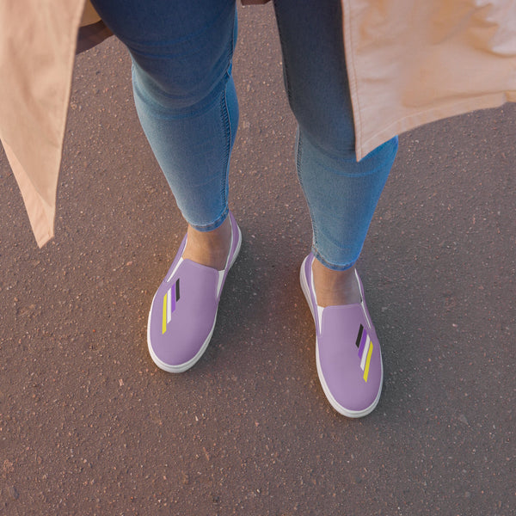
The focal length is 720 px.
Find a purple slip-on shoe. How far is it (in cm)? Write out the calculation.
Pixel: (345, 351)
Opposite edges: (310, 253), (365, 414)
Size in pixels = √((365 - 310)² + (414 - 253)²) = 170 px
True size ≈ 23.6 cm
Depth = focal length × true size / size in pixels = 720 × 23.6 / 170 = 100.0 cm
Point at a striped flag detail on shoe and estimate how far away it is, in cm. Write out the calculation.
Pixel: (169, 304)
Opposite edges: (162, 334), (178, 278)
Size in pixels = √((178 - 162)² + (334 - 278)²) = 58 px
True size ≈ 8.4 cm
Depth = focal length × true size / size in pixels = 720 × 8.4 / 58 = 104.3 cm
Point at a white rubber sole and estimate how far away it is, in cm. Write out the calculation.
Pixel: (318, 363)
Opposite edges: (303, 261), (356, 416)
Size in pixels = √((356 - 303)² + (416 - 261)²) = 164 px
True size ≈ 22.4 cm
Depth = focal length × true size / size in pixels = 720 × 22.4 / 164 = 98.3 cm
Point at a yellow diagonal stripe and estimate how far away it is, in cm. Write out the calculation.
Pixel: (164, 315)
Opposite edges: (163, 333), (166, 292)
Size in pixels = √((166 - 163)² + (333 - 292)²) = 41 px
True size ≈ 5.8 cm
Depth = focal length × true size / size in pixels = 720 × 5.8 / 41 = 101.9 cm
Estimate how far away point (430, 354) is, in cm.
103.9
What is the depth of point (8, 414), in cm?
102.9
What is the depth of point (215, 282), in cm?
104.4
